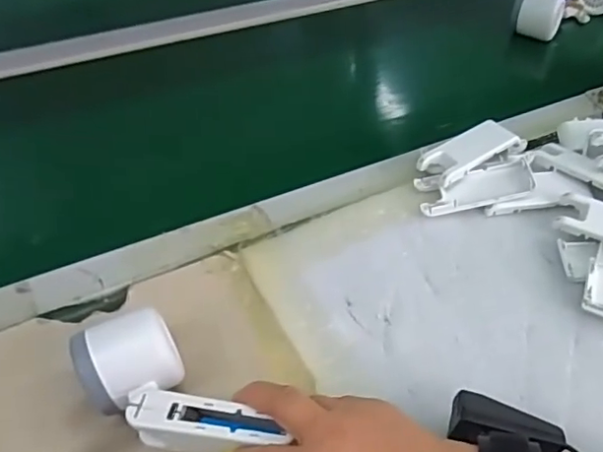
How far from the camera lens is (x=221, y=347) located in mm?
436

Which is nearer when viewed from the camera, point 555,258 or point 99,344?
point 99,344

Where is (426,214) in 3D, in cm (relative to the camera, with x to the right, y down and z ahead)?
(11.1, -1.0, 49.2)

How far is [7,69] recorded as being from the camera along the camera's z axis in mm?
716

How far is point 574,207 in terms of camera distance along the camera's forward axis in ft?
1.532

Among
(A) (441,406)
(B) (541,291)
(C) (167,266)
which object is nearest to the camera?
(A) (441,406)

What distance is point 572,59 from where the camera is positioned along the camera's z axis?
73.6 cm

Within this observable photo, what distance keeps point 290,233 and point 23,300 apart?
8.01 inches

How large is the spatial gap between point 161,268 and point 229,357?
10.5 cm

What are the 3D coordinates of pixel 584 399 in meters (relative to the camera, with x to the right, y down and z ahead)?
(0.203, 0.125, 0.378)

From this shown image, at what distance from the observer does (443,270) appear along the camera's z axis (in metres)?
0.465

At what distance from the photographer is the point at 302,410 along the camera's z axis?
0.339 meters

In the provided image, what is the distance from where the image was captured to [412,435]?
311 mm

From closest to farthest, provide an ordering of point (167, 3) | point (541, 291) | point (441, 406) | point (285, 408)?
point (285, 408), point (441, 406), point (541, 291), point (167, 3)

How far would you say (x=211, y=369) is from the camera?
42.2 centimetres

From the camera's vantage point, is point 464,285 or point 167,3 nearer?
point 464,285

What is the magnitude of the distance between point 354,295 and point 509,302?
126 mm

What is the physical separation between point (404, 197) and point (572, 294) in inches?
6.62

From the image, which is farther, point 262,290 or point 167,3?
point 167,3

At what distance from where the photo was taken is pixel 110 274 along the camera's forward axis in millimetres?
492

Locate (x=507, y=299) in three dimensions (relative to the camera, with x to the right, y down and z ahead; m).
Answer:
(0.167, 0.060, 0.441)

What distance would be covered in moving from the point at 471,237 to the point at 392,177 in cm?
10.0

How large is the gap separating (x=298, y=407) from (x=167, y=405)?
0.085 m
